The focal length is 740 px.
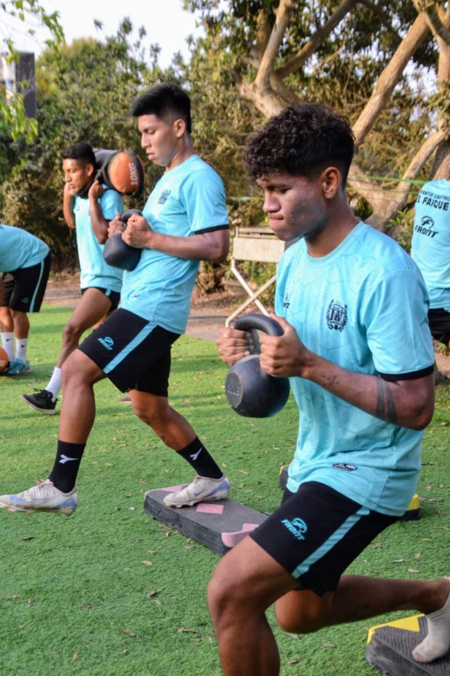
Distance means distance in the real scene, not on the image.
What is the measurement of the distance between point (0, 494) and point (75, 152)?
2795mm

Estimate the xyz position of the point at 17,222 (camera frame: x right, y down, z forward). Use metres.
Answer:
(-4.58, -2.55, 16.46)

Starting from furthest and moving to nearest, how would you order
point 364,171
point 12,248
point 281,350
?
point 364,171, point 12,248, point 281,350

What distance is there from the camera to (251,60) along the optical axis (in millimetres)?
9662

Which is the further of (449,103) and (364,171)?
(364,171)

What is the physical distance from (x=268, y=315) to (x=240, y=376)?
19cm

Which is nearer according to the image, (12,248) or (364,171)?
(12,248)

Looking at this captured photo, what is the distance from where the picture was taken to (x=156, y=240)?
3.62 m

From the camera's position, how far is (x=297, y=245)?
230 centimetres

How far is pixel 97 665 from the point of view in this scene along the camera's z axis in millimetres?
2600

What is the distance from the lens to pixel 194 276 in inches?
155

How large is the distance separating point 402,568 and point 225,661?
1782mm

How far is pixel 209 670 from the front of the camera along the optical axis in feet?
8.48

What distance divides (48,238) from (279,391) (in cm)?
1551

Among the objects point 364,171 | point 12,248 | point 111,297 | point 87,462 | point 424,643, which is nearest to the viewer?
point 424,643

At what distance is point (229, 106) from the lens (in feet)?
40.8

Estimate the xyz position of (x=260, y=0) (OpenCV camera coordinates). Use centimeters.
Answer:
(44, -414, 918)

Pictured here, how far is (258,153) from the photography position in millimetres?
2027

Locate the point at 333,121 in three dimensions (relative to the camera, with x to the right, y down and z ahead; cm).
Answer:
(29, -59, 202)

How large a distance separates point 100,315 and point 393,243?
14.1 ft

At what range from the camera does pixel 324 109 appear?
2.05m

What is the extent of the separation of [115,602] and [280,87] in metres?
7.71

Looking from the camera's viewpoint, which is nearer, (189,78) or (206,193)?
(206,193)
